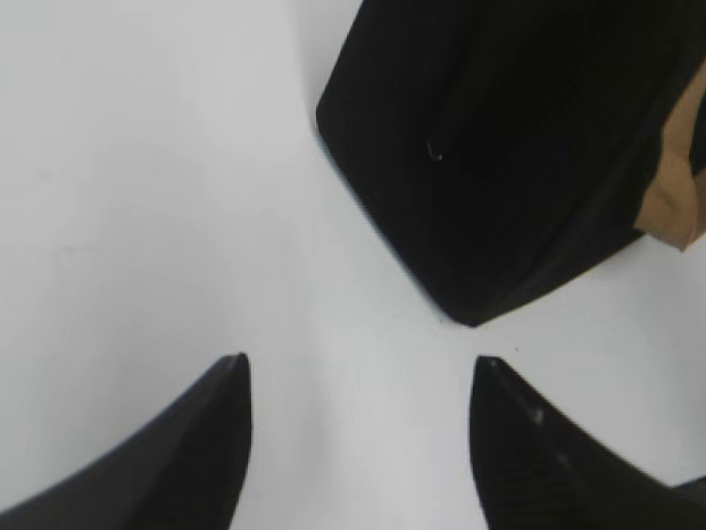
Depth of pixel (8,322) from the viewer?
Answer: Approx. 0.268 meters
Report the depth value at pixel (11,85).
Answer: Approx. 0.313 meters
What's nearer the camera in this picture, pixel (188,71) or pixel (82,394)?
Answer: Pixel (82,394)
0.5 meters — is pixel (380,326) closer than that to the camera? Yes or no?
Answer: Yes
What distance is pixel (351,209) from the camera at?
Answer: Approx. 0.311 meters
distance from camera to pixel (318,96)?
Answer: Approx. 0.337 meters
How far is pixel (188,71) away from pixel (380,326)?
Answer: Approx. 0.189 meters
